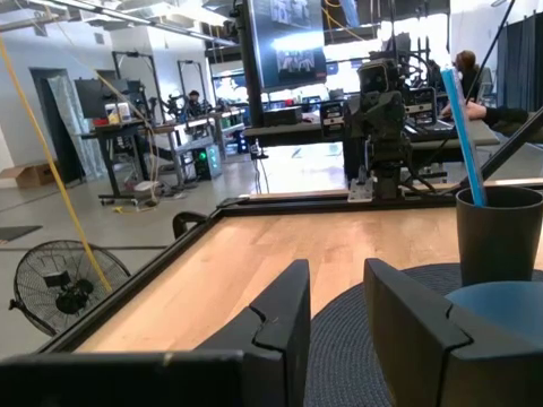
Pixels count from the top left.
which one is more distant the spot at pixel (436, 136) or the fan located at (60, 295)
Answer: the fan located at (60, 295)
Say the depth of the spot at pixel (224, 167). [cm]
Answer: 574.2 cm
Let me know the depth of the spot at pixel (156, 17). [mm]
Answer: 5341 mm
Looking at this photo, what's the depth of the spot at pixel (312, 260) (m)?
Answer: 0.557 m
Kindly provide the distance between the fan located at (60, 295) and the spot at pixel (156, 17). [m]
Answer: 4.790 m
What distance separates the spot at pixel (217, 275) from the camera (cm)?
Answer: 55.9 cm
